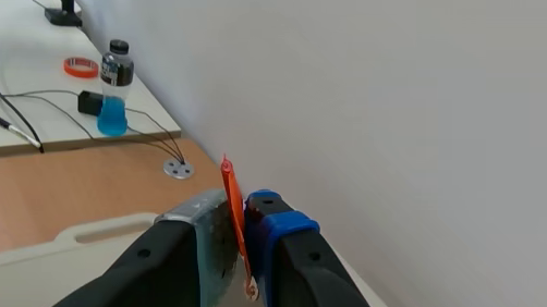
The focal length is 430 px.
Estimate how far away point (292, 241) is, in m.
0.098
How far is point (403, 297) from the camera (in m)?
0.708
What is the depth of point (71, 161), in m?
0.903
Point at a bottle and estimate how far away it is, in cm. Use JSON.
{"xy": [118, 65], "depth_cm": 90.0}
